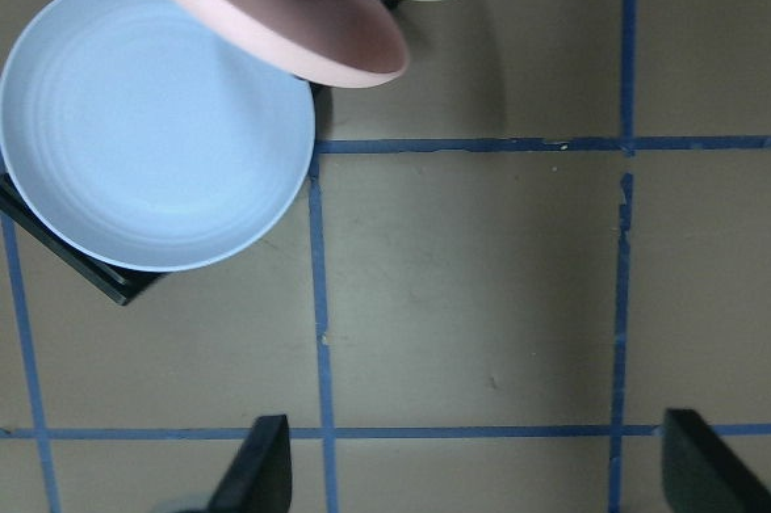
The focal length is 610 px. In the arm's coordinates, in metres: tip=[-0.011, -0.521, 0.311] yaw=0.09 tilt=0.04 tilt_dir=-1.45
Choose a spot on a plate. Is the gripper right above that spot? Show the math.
Plate: pixel (155, 143)
Going straight down, the gripper lands at: (442, 220)
Gap right in the picture ≈ -0.204 m
Gap up in the picture ≈ 0.066 m
Picture right, in the arm's axes = (cos(yaw), sin(yaw)) = (cos(0.09), sin(0.09)) = (0.996, 0.090)
Picture up, in the arm's axes = (-sin(yaw), cos(yaw)) = (-0.090, 0.996)
Move = gap right × picture right + gap up × picture up = -0.204 × (0.996, 0.090) + 0.066 × (-0.090, 0.996) = (-0.209, 0.047) m
Goal = tip + move = (-0.011, -0.521) + (-0.209, 0.047) = (-0.220, -0.474) m
Length of the move = √((-0.209)² + 0.047²) = 0.214 m
Lined up (within 0.02 m)? 0.214 ≥ 0.02, so no
